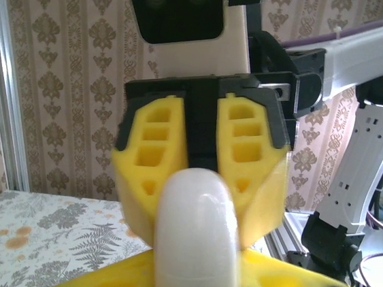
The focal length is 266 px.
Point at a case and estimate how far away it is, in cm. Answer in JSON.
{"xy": [195, 238], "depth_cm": 5.9}
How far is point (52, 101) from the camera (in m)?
0.71
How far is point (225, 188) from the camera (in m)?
0.07
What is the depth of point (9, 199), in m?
0.69
